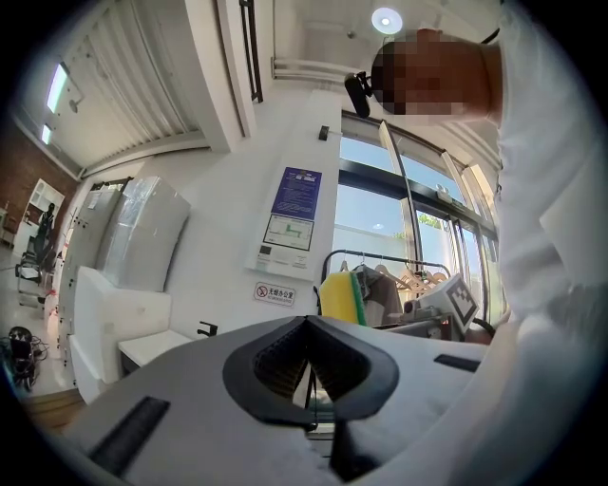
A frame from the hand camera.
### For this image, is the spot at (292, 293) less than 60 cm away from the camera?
no

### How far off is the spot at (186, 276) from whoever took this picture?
83.2 cm

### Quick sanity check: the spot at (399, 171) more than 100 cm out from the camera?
yes

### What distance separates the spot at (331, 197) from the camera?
106.0 cm

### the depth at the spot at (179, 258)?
86.2 cm

